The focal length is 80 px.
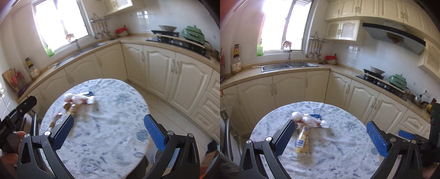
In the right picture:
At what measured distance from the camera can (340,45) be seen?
1.607 m

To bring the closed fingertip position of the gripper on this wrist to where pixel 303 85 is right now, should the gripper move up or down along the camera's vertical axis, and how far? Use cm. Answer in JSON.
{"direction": "up", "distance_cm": 18.0}

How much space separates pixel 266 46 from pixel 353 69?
157.2 cm

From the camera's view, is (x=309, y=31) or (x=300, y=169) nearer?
(x=300, y=169)

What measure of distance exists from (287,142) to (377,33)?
53.36 inches

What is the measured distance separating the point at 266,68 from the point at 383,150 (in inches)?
44.19

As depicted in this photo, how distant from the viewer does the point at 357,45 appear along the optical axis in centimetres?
137.7

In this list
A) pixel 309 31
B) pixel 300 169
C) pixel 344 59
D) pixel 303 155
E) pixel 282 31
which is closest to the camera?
pixel 300 169

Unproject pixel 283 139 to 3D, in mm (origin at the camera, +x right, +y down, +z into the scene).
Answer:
(-50, 45, 76)

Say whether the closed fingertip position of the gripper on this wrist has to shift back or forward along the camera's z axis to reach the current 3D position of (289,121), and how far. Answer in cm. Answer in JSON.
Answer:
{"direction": "back", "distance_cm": 3.1}

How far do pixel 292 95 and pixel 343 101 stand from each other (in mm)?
709

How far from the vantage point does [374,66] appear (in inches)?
51.18

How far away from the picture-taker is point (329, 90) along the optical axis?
1.398 meters

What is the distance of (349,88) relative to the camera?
114.0cm

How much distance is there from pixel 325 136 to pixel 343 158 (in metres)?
0.111

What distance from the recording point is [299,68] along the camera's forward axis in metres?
0.906

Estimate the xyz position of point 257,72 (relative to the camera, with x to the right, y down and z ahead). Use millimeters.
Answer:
(-736, -248, 632)

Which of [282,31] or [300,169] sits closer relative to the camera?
[300,169]

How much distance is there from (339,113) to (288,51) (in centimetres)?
117.4

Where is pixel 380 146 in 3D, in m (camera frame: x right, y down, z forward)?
(0.051, 0.050, 0.071)

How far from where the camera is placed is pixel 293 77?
900 mm

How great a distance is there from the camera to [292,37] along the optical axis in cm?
115.9

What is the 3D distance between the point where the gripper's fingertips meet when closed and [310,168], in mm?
196

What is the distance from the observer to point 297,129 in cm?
31.3

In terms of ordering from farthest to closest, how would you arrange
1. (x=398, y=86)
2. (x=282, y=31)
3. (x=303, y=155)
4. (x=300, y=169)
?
1. (x=282, y=31)
2. (x=398, y=86)
3. (x=303, y=155)
4. (x=300, y=169)

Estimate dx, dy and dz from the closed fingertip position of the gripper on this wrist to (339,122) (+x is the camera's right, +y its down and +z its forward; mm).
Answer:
(40, 84, 271)

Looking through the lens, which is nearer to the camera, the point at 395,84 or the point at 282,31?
the point at 395,84
